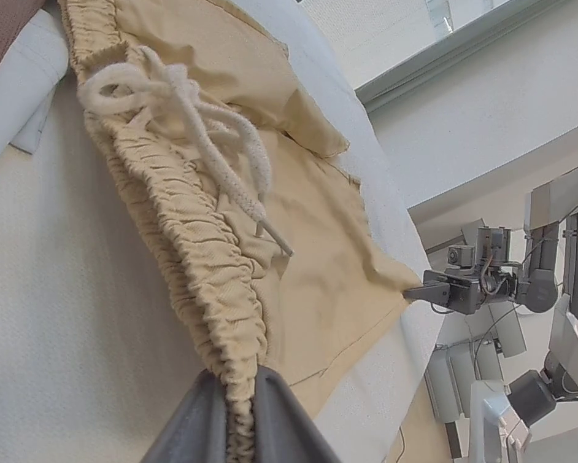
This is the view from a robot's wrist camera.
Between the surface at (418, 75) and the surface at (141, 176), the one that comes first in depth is the surface at (141, 176).
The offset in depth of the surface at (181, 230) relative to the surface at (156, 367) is -4 cm.
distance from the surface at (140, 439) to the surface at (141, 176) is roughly 11 cm
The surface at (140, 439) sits 11 cm from the camera.
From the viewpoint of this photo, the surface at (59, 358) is 9 cm away.
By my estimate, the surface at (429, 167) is 199 cm from the camera.
